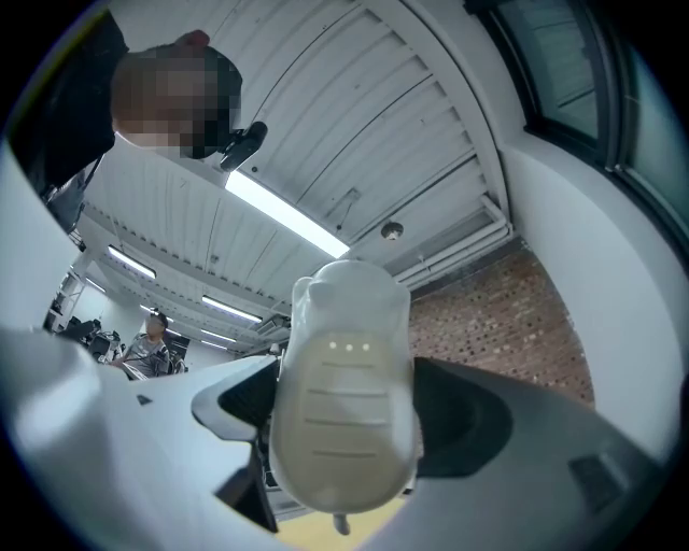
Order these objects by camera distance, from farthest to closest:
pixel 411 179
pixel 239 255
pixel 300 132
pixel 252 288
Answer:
pixel 252 288 → pixel 239 255 → pixel 411 179 → pixel 300 132

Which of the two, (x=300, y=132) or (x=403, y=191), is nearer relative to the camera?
(x=300, y=132)

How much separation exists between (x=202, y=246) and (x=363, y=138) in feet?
7.792

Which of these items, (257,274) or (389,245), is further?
(257,274)

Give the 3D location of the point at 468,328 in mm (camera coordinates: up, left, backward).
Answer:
(-537, -1273, -1407)

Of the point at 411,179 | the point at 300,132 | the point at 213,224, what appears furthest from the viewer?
the point at 213,224

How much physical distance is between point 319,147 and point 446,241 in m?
1.794

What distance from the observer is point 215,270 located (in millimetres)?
2239

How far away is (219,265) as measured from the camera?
7.028ft

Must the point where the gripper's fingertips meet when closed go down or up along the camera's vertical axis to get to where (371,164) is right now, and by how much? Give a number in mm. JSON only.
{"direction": "up", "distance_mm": 1000}

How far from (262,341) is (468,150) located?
6.127m

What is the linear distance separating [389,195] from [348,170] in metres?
0.451

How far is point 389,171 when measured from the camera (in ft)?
4.090

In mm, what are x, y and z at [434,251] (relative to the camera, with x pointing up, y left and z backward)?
(345, -1191, -2016)

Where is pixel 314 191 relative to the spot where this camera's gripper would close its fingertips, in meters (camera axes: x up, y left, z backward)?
(0.846, 0.277, -1.277)

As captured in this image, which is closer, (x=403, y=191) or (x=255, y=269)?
(x=403, y=191)

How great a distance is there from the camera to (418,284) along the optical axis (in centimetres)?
196.2

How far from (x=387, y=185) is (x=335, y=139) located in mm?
601

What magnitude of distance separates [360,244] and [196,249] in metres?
2.329

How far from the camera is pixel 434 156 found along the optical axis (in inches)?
43.46

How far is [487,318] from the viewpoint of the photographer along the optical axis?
130.7 cm

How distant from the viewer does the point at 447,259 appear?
5.252ft

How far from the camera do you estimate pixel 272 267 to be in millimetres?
2223

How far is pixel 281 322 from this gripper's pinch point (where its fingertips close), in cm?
371.1

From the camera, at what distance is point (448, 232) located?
1.767 metres

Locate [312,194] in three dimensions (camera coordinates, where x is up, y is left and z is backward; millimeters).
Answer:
(775, 308, -1411)

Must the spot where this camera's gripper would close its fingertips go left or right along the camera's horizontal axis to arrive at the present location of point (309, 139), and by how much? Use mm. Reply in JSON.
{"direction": "left", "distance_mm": 273}
